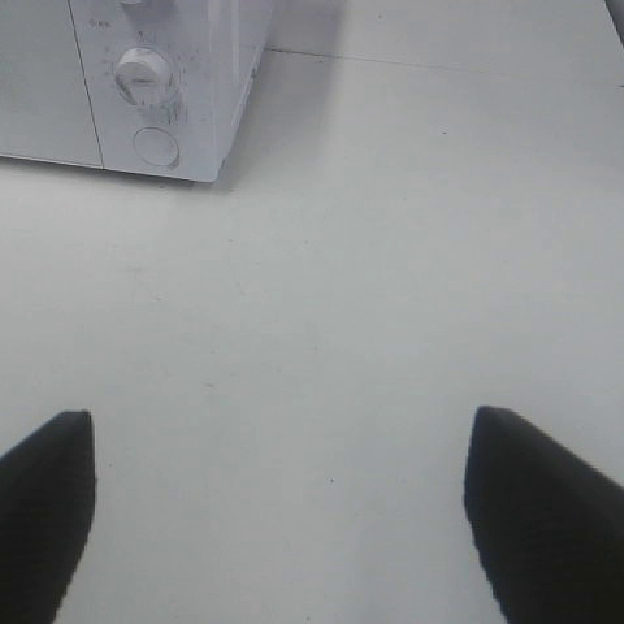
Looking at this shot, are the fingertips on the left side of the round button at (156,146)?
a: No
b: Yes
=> a
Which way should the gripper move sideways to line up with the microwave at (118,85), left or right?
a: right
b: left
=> b
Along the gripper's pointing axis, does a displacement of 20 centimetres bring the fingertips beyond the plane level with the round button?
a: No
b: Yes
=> a
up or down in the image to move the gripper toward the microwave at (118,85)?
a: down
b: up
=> b
